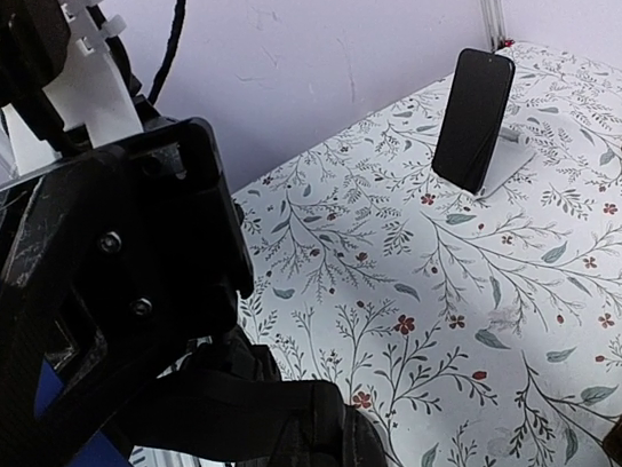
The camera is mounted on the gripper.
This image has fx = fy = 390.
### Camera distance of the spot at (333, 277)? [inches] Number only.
15.7

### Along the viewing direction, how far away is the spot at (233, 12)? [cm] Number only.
51.3

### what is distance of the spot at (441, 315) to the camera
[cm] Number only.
32.2

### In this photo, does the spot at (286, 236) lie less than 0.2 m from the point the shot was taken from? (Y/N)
N

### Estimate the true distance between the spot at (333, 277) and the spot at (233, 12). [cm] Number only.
41.7

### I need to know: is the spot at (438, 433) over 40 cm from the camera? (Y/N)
N

